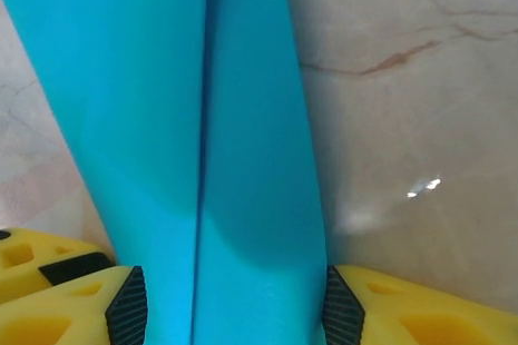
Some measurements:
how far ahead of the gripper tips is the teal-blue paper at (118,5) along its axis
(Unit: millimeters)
about 30 millimeters
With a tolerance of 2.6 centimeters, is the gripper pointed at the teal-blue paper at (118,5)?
no
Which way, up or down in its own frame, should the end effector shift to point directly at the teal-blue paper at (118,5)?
up
